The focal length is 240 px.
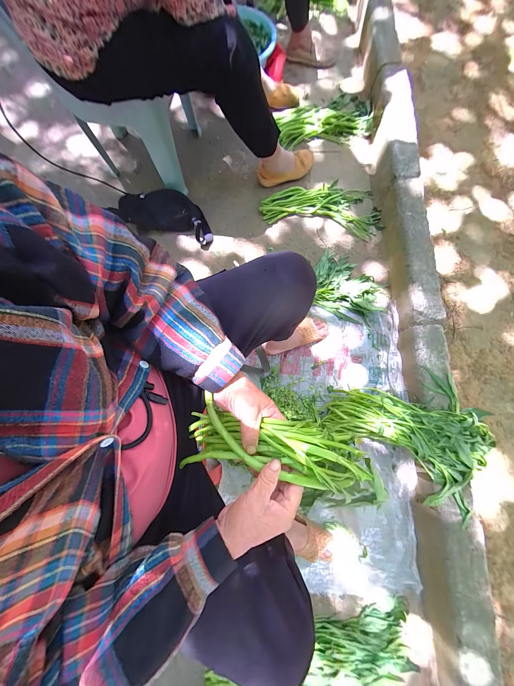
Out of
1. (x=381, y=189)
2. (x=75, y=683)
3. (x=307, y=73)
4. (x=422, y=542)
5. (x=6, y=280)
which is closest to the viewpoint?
(x=6, y=280)

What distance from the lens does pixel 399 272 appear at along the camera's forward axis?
0.83 meters

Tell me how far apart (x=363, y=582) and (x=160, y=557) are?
0.77 metres

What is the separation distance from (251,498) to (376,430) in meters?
0.54

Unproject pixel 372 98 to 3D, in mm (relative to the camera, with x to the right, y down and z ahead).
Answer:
(481, -1022, 1019)

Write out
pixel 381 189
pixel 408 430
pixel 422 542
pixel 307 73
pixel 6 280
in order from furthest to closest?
1. pixel 307 73
2. pixel 381 189
3. pixel 422 542
4. pixel 408 430
5. pixel 6 280

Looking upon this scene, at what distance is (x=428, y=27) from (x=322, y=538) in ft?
7.91

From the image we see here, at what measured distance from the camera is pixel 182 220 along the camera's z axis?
908 mm

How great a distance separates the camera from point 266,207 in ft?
3.04

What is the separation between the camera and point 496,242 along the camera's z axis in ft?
3.04

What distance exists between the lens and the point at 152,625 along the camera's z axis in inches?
9.09

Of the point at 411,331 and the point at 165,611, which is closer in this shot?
the point at 165,611

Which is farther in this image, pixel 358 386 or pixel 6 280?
pixel 358 386

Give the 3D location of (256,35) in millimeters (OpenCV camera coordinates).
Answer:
(-4, -1300, 1031)

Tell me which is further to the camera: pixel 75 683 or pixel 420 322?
pixel 420 322

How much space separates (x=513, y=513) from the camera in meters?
0.74

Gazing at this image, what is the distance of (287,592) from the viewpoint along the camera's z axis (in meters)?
0.35

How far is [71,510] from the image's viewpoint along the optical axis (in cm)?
20.2

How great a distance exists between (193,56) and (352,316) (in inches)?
32.43

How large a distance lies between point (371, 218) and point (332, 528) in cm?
108.1

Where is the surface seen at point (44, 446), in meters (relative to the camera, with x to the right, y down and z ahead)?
(-0.167, 0.081, 0.192)

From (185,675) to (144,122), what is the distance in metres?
1.56

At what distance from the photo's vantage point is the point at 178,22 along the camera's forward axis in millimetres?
525
